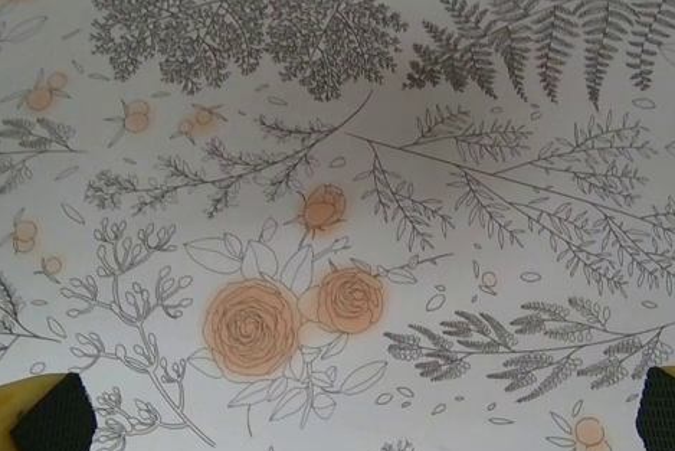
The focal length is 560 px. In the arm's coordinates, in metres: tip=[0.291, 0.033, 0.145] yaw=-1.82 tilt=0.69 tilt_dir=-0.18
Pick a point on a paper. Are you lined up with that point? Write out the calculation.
Paper: at (357, 150)
Spot straight below the gripper: (383, 357)
Error right in the image ≈ -0.008 m
Error up in the image ≈ 0.086 m
Image right, in the arm's axes = (cos(yaw), sin(yaw)) = (cos(-1.82), sin(-1.82)) = (-0.247, -0.969)
Image up, in the arm's axes = (-sin(yaw), cos(yaw)) = (0.969, -0.247)
Move = error right × image right + error up × image up = -0.008 × (-0.247, -0.969) + 0.086 × (0.969, -0.247) = (0.085, -0.013) m
Goal = tip + move = (0.291, 0.033) + (0.085, -0.013) = (0.376, 0.020) m
Distance to move = √(0.085² + (-0.013)²) = 0.086 m
Lined up (within 0.02 m)? 0.086 ≥ 0.02, so no
